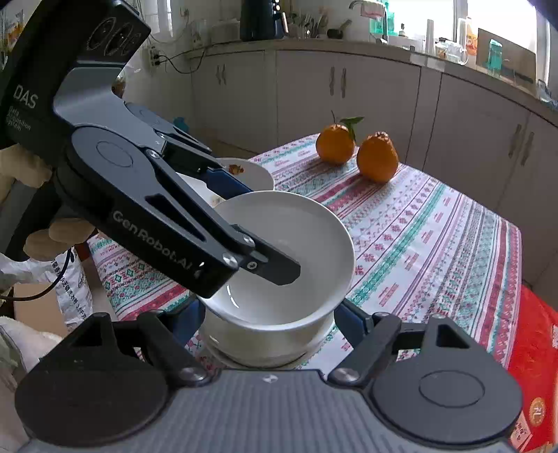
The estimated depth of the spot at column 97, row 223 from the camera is 7 cm.
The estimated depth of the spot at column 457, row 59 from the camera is 65 cm.
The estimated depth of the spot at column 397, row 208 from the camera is 39 cm.
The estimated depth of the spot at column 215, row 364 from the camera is 21 cm.
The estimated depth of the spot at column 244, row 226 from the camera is 19 cm.
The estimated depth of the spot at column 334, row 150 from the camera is 47 cm.
